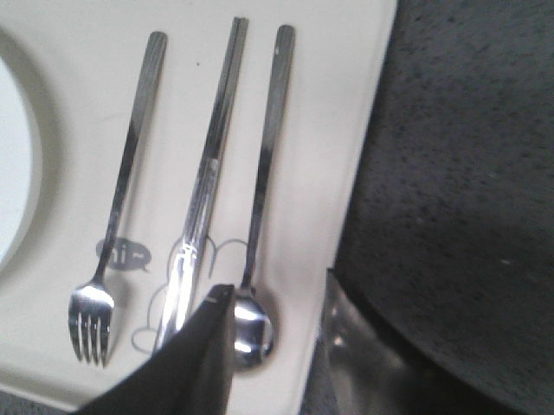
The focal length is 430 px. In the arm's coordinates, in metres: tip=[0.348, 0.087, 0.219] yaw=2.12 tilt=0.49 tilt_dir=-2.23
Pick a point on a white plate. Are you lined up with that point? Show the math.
White plate: at (20, 149)
Going straight down, the gripper lands at: (321, 277)
Error right in the picture ≈ -0.161 m
Error up in the picture ≈ 0.073 m
Picture right, in the arm's axes = (cos(yaw), sin(yaw)) = (cos(2.12), sin(2.12)) = (-0.522, 0.853)
Picture up, in the arm's axes = (-sin(yaw), cos(yaw)) = (-0.853, -0.522)
Move = error right × picture right + error up × picture up = -0.161 × (-0.522, 0.853) + 0.073 × (-0.853, -0.522) = (0.022, -0.175) m
New position = tip + move = (0.348, 0.087) + (0.022, -0.175) = (0.370, -0.088) m
Distance to move = √(0.022² + (-0.175)²) = 0.176 m
Lined up (within 0.02 m)? 0.176 ≥ 0.02, so no
